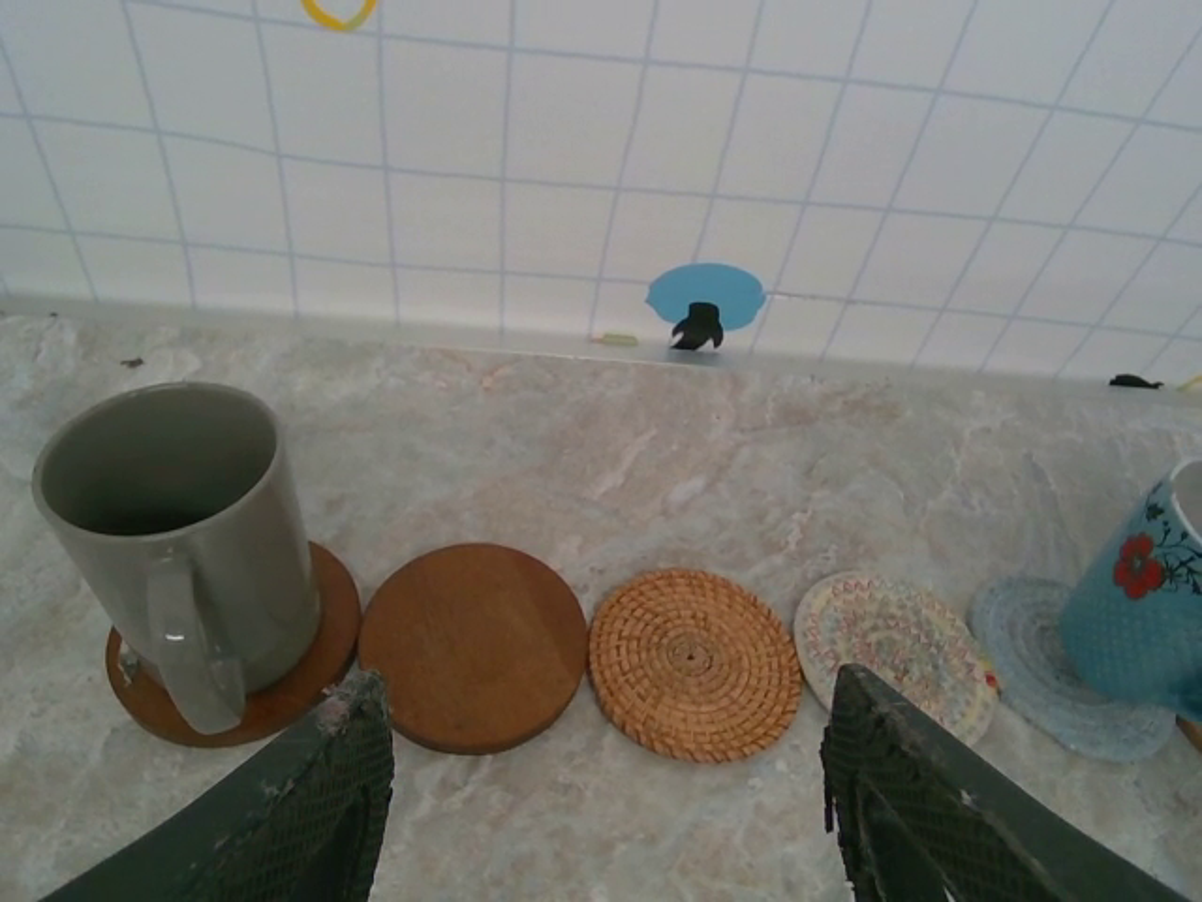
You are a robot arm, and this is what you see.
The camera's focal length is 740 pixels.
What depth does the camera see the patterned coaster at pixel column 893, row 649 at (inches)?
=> About 15.1 inches from the camera.
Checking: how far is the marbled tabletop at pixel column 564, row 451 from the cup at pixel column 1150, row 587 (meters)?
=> I'd say 0.306 meters.
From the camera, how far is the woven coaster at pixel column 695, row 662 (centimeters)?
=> Depth: 36.4 centimeters.
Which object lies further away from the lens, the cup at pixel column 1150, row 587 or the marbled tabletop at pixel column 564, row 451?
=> That would be the marbled tabletop.
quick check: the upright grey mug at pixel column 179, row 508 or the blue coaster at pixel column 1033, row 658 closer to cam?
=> Closer: the upright grey mug
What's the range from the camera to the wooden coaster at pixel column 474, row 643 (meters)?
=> Around 0.351 meters.
